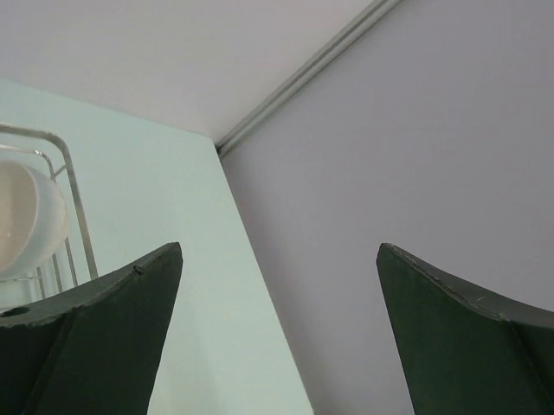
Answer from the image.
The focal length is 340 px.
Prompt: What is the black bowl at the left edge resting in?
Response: The bowl is white, not black; it's in a wire rack.

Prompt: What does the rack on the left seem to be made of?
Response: It seems to be made of metal wire.

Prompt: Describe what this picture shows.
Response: Two dark gripper fingers reach into view over a pale surface, with a white rounded dish in a wire rack at the left and plain light grey areas beyond.

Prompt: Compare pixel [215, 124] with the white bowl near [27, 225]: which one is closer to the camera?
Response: white bowl near [27, 225]

